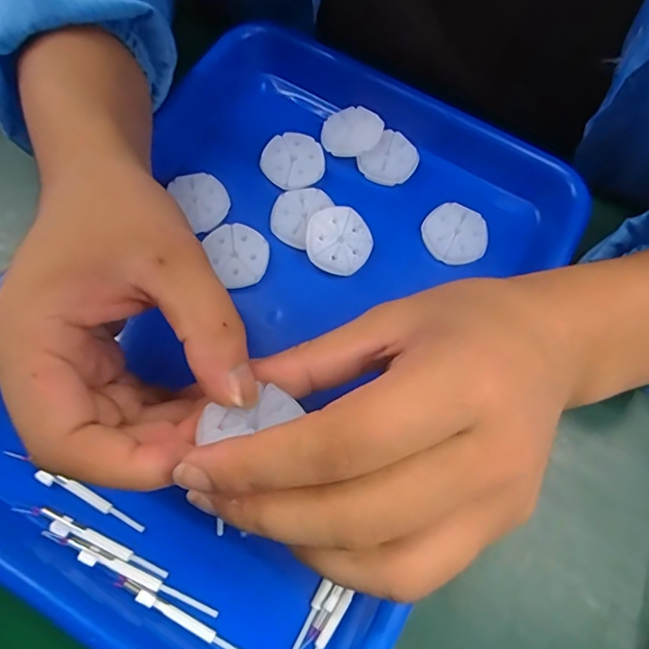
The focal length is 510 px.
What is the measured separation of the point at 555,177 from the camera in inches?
11.71

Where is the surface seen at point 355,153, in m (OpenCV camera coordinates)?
(0.019, -0.105, 0.310)

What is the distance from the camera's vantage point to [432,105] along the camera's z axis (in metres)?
0.331

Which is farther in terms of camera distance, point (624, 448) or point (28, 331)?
point (624, 448)

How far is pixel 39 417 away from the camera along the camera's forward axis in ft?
0.511

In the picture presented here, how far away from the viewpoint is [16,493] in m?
0.239

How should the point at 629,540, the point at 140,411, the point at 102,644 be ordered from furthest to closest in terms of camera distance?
the point at 629,540 > the point at 102,644 > the point at 140,411

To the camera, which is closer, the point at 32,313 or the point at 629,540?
the point at 32,313

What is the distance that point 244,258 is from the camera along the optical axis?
0.285m

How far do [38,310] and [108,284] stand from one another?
0.023 meters

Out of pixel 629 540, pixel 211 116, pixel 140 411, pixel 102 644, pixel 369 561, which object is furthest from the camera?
pixel 211 116

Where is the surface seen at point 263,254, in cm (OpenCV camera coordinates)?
(-3.5, -3.9, 28.6)

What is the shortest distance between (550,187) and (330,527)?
24.6 centimetres

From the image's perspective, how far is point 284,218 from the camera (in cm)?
29.6

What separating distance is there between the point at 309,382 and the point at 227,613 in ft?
0.407

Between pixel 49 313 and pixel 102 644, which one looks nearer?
pixel 49 313

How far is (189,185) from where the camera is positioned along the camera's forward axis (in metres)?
0.301

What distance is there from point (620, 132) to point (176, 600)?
0.331 m

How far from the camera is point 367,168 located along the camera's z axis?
12.24 inches

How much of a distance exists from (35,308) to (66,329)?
12mm

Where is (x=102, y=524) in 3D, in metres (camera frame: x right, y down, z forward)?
(-0.106, 0.095, 0.240)

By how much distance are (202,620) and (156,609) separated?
21 millimetres

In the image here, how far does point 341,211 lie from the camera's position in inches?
11.29
